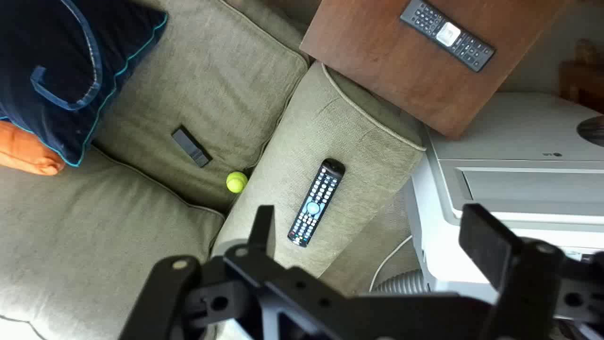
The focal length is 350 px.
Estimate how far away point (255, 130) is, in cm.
96.3
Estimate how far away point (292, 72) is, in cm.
88.1
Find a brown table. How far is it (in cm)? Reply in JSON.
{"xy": [378, 46], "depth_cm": 69.4}
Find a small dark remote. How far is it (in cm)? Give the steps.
Location: (191, 146)
Edge pixels: (176, 130), (207, 163)
Size in pixels = √((207 - 176)² + (163 - 130)²) = 45 px
Physical size ≈ 12.5 cm
Depth = focal length · physical size / size in pixels = 350 · 12.5 / 45 = 97.2 cm
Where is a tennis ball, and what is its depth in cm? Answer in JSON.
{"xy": [236, 182], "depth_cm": 99.9}
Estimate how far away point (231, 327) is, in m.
0.903
